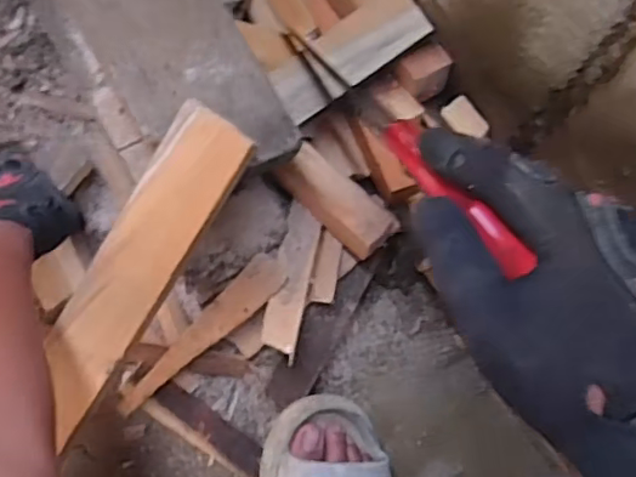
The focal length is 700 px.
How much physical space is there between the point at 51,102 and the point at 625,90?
0.581 metres

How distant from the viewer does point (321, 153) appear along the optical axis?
0.678 meters

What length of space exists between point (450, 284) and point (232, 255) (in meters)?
0.363

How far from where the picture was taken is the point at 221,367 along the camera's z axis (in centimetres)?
70.5

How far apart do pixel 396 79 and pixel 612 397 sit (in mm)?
426

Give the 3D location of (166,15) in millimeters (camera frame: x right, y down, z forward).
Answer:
(-117, -173, 539)

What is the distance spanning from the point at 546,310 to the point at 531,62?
273mm

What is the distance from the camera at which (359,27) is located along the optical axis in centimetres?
65.0

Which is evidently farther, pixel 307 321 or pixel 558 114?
pixel 307 321

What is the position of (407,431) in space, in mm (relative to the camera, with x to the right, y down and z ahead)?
(90, 195, 707)

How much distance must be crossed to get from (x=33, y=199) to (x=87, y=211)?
169mm

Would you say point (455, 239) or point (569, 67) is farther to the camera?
point (569, 67)

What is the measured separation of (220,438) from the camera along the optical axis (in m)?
0.689

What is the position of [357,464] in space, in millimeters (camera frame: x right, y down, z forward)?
(35, 203, 628)

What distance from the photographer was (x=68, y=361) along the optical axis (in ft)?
1.792

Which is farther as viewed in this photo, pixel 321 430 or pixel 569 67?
pixel 321 430

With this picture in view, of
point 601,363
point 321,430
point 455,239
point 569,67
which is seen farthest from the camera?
point 321,430

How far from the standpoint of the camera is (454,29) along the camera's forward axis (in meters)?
0.593

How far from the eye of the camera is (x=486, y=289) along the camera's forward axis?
0.292 metres

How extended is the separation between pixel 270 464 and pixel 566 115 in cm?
38.7

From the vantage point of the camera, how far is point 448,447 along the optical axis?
0.697m

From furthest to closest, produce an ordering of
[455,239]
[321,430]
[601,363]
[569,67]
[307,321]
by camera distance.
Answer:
[307,321] → [321,430] → [569,67] → [455,239] → [601,363]

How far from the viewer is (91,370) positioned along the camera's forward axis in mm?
540
